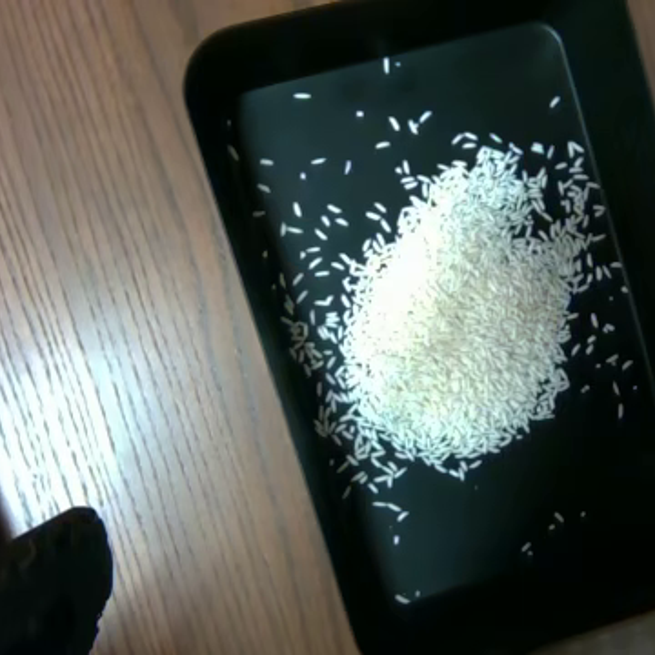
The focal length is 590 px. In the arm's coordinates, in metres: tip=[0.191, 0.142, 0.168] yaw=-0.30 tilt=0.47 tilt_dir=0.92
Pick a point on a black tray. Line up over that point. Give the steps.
Black tray: at (603, 470)
Where the gripper would land: (315, 395)
Offset right in the image ≈ 0.141 m
Offset up in the image ≈ -0.039 m
Image right, in the arm's axes = (cos(yaw), sin(yaw)) = (cos(-0.30), sin(-0.30)) = (0.955, -0.296)
Image up, in the arm's axes = (-sin(yaw), cos(yaw)) = (0.296, 0.955)
Move = offset right · image right + offset up · image up = 0.141 · (0.955, -0.296) + (-0.039) · (0.296, 0.955) = (0.123, -0.079) m
New position = tip + move = (0.191, 0.142) + (0.123, -0.079) = (0.314, 0.063) m
Length of the move = √(0.123² + (-0.079)²) = 0.146 m
Lined up before moving (within 0.02 m)? 0.146 ≥ 0.02, so no
